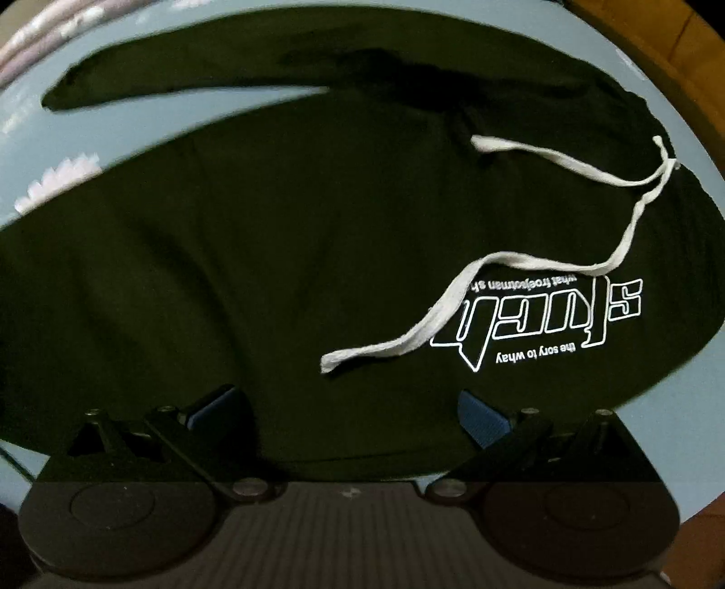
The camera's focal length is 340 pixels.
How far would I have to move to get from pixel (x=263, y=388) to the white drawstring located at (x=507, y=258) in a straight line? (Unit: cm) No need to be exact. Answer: approximately 14 centimeters
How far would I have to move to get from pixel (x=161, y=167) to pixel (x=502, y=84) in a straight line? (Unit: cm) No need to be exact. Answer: approximately 27 centimeters
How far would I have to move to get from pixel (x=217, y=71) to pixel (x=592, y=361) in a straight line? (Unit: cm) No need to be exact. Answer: approximately 39 centimeters
